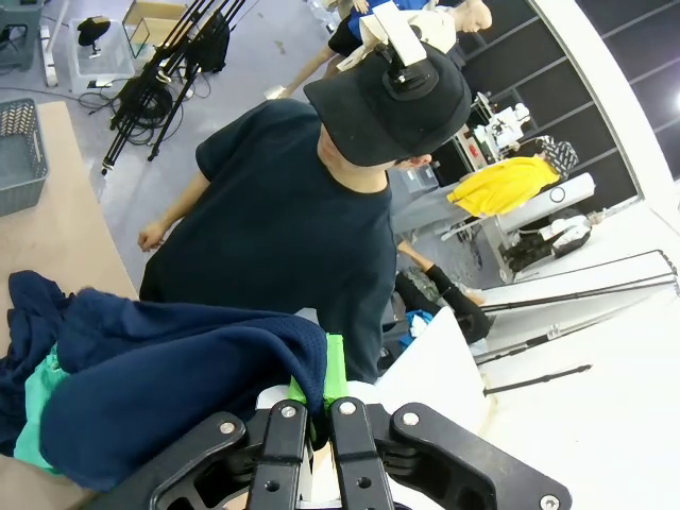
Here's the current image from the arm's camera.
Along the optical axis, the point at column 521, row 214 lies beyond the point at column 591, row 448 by 14.4 feet.
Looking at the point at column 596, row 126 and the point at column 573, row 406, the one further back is the point at column 596, row 126.
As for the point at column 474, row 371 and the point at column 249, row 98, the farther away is the point at column 249, row 98.
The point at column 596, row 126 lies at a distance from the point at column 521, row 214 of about 6.5 feet.
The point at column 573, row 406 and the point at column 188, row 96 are 10.4 feet apart.
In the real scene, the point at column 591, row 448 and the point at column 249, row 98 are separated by 10.4 feet, point to point.
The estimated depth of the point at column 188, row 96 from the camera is 7.3 feet.
